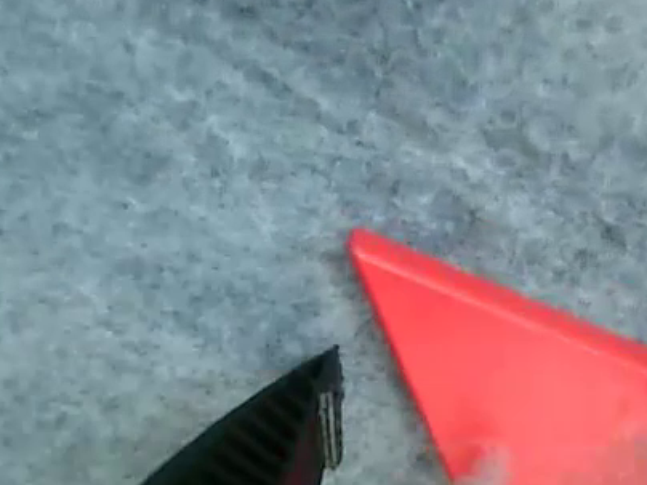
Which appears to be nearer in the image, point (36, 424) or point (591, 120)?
point (591, 120)

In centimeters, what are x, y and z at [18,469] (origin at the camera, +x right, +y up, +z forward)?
(-5.5, -4.1, 13.4)

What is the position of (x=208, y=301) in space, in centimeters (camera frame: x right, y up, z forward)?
(-1.8, -0.9, 11.7)

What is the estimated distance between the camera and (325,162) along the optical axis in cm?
10.6

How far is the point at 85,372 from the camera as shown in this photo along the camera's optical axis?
0.408 ft

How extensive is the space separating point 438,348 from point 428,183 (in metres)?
0.026

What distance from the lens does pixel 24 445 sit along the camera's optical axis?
0.132 metres

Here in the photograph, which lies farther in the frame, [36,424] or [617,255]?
[36,424]

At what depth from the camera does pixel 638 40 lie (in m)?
0.096

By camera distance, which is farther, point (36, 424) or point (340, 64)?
point (36, 424)

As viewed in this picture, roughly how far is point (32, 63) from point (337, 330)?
0.059 m

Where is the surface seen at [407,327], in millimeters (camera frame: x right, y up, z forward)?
(13, -13, 112)

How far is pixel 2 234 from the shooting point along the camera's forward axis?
0.115 metres

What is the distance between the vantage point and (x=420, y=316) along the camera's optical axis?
0.111m

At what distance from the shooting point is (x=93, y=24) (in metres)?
0.102

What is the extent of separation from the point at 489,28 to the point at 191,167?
0.153 ft

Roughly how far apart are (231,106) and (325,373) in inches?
1.73

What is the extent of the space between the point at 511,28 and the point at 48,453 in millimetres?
105

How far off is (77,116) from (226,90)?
0.022 metres

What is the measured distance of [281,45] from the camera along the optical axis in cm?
10.0

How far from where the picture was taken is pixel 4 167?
111mm
